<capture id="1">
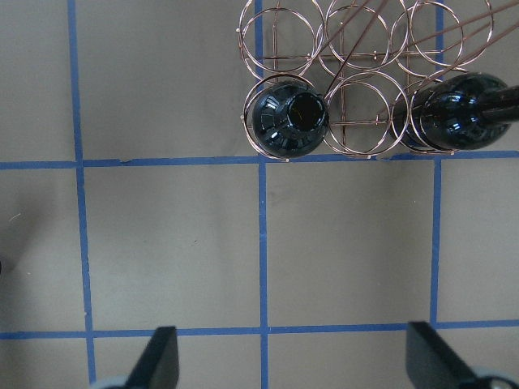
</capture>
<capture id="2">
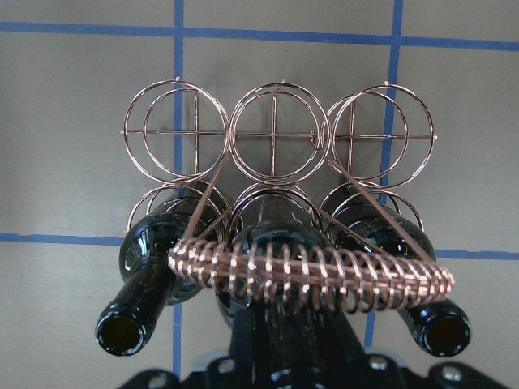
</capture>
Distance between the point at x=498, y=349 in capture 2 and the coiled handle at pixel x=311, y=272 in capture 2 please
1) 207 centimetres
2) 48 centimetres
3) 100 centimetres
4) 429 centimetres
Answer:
2
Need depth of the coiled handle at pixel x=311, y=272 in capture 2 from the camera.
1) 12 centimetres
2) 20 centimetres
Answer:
1
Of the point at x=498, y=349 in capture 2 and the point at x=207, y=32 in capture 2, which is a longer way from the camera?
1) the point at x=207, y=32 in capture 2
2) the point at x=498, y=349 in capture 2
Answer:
2
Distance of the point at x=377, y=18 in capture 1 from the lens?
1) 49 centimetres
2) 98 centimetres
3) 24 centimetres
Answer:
1
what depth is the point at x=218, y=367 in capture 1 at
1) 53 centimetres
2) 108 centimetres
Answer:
1
